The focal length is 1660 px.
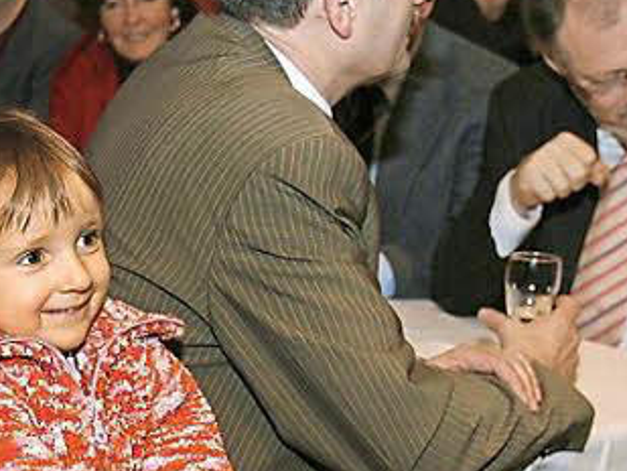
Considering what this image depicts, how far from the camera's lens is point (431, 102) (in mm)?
4610

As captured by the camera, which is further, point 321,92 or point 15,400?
point 321,92

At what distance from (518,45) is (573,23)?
6.50ft

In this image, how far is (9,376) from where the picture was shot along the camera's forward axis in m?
2.04

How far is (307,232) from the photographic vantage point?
7.46 ft

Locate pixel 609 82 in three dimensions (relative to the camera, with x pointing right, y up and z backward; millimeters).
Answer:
(618, 321, -3539)

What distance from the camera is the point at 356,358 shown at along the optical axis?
2283 mm

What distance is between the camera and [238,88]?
2.47 metres

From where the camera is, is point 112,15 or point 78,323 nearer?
point 78,323

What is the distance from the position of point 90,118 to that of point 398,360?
3.55m

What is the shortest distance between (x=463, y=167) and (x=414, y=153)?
137 millimetres

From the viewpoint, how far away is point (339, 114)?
4649mm

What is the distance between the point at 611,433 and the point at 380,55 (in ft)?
2.46

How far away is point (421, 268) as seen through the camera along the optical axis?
4354mm

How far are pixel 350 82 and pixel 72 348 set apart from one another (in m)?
0.81

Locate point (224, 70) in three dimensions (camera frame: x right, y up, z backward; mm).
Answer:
(-137, 254, -2541)

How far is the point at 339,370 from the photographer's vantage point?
7.48 ft

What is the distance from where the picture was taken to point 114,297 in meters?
2.44

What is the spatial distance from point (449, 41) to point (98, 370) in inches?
110

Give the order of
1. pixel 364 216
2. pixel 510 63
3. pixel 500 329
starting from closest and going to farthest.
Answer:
pixel 364 216
pixel 500 329
pixel 510 63

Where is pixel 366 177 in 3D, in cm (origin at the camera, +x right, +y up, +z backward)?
(8, 8, -241)

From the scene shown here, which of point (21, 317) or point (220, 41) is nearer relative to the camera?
point (21, 317)

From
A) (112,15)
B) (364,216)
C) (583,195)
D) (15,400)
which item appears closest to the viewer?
(15,400)
